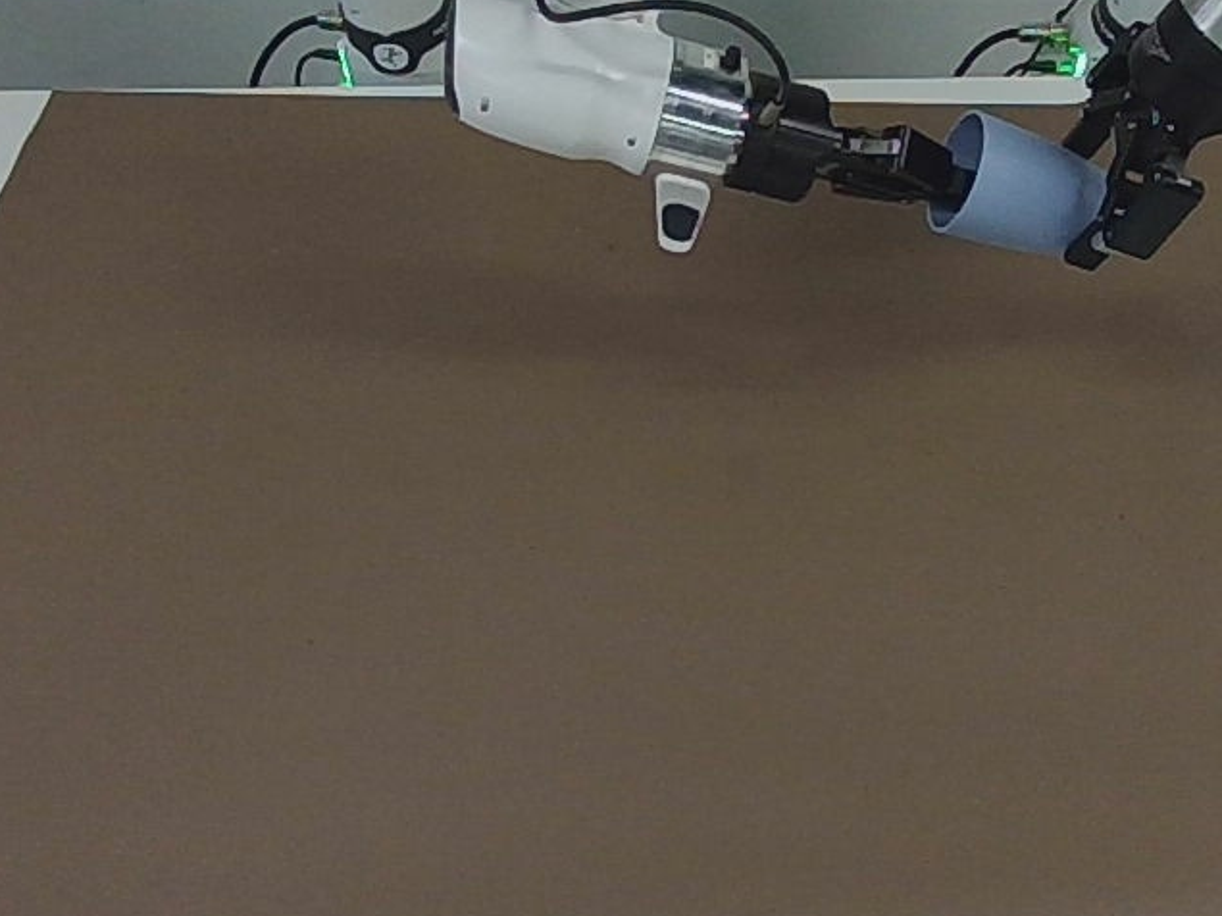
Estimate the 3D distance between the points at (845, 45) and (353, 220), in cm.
108.8
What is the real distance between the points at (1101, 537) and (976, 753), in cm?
20.9
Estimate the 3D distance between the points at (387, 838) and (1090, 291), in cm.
74.4
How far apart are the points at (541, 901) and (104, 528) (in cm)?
46.6
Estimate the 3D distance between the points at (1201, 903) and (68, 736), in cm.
80.4
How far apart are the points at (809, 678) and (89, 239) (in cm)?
78.8
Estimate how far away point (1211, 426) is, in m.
1.015
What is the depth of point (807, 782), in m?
0.845
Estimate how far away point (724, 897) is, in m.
0.795
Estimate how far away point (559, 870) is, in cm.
80.6
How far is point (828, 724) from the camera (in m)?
0.869
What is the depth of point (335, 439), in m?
1.000
